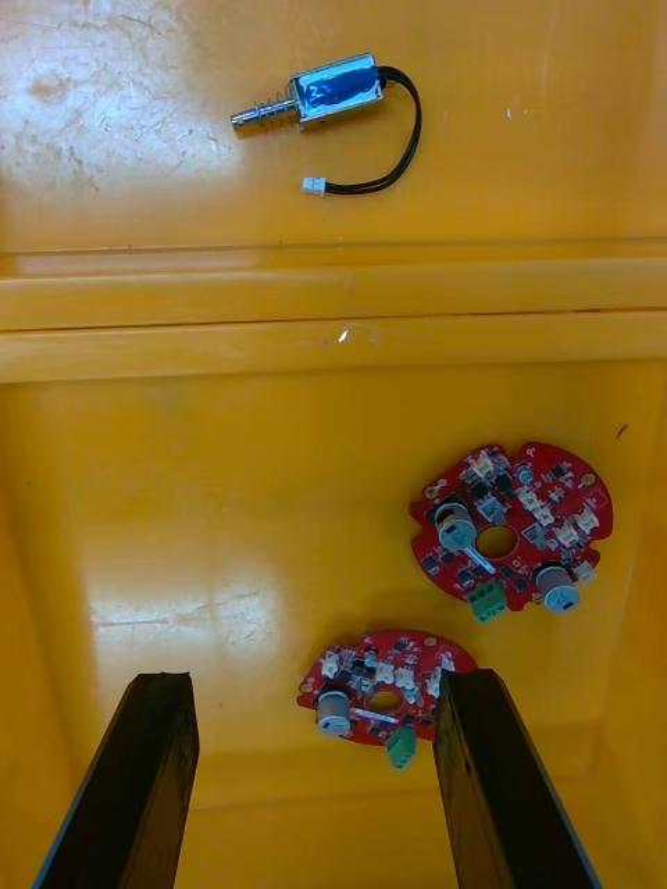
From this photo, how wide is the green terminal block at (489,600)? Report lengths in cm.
1.7 cm
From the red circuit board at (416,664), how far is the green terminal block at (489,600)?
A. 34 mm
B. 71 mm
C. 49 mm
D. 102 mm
C
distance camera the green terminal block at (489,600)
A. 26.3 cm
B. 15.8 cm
A
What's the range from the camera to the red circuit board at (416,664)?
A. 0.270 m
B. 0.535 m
A
